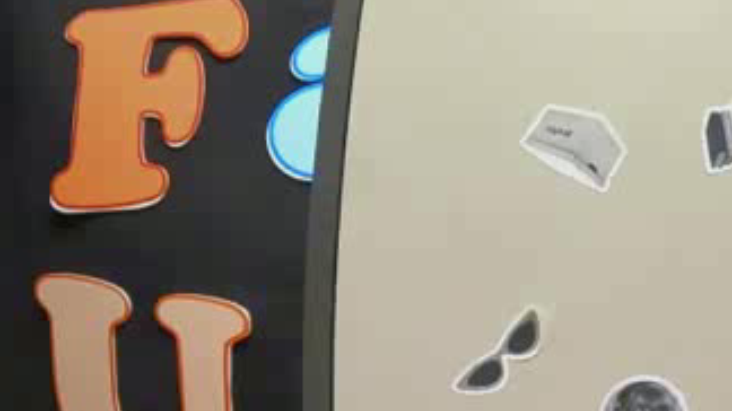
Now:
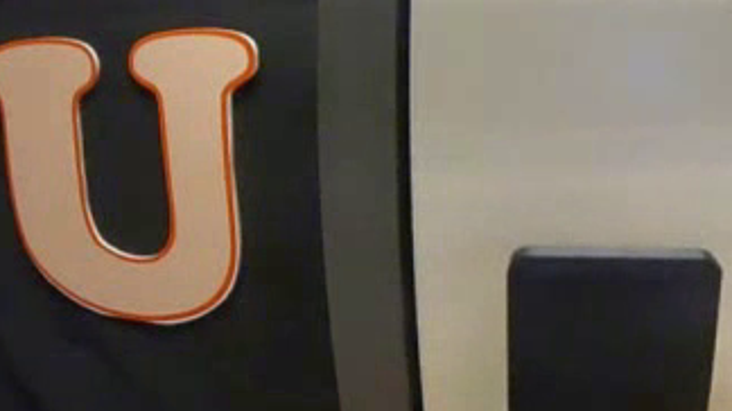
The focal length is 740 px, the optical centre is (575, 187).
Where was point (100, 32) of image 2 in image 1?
[131, 282]
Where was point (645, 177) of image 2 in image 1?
out of view
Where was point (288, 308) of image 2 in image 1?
out of view
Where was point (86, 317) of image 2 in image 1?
out of view
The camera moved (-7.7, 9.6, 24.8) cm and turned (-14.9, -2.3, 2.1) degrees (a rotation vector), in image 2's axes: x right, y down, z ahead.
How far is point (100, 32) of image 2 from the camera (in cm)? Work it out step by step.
Same point in image 1: (131, 282)
Lens distortion: too large to triangulate
Estimated depth ≈ 53.7 cm
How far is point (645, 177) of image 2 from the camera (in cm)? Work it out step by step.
Same point in image 1: out of view, so can't triangulate
Estimated depth ≈ 13.3 cm
